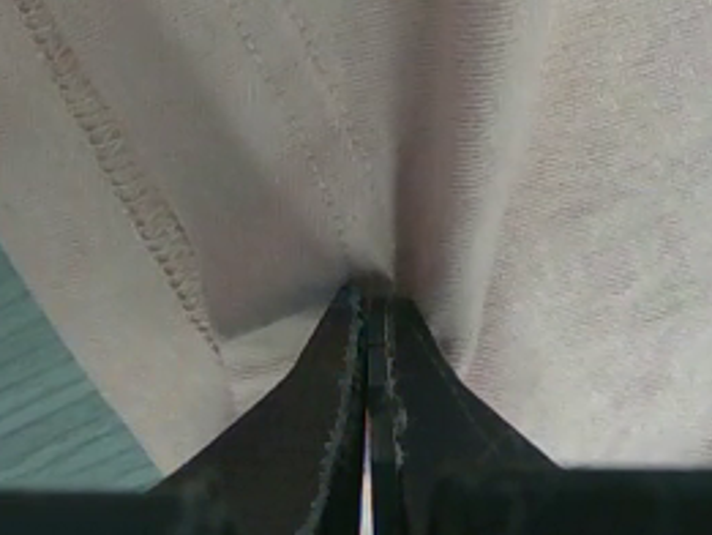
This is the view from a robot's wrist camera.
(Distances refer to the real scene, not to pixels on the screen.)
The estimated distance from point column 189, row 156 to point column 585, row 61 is 5.4 cm.
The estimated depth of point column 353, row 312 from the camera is 13.4 cm.
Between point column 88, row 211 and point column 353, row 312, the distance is 4.1 cm.
